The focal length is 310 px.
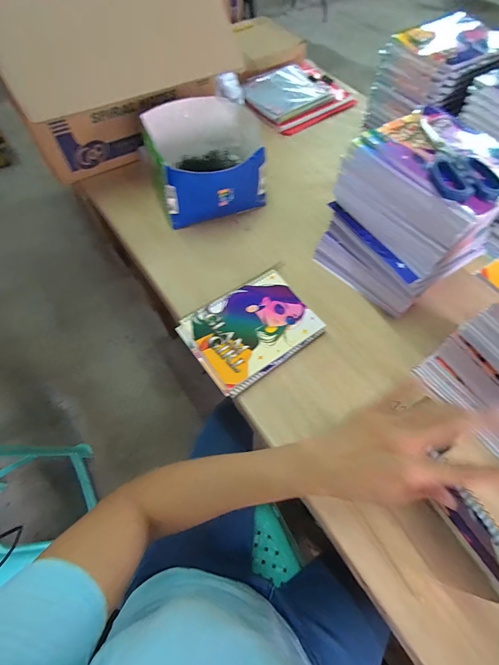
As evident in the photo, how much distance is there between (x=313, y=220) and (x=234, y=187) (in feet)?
0.664

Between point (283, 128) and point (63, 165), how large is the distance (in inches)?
22.58

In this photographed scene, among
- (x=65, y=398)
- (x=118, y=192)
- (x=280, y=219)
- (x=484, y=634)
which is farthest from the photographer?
(x=65, y=398)

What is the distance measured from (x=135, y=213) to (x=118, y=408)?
1.004m

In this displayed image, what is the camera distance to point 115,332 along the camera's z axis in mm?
1633

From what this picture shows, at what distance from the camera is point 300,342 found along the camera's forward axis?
20.02 inches

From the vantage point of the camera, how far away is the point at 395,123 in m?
0.454

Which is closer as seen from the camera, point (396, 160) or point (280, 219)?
point (396, 160)

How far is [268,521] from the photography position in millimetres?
632

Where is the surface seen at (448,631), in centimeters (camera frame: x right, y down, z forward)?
(22.6, 34.0, 35.1)

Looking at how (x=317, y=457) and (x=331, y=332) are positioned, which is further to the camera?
(x=331, y=332)

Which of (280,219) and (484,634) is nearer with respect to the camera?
(484,634)

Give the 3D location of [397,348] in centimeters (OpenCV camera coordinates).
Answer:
(25.7, 2.8, 53.6)

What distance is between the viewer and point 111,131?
0.708 meters

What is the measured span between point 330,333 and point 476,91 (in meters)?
0.492

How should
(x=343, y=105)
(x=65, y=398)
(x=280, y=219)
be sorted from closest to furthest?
1. (x=280, y=219)
2. (x=343, y=105)
3. (x=65, y=398)

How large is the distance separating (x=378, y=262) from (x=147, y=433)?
1245 millimetres

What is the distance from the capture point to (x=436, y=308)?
68.6 centimetres

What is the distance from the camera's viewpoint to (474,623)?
14.00 inches

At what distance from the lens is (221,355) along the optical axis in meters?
0.487

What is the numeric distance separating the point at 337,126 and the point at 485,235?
0.643 metres

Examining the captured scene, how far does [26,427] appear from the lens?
54.79 inches

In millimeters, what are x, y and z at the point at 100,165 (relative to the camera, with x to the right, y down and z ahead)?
(-355, -398, 736)
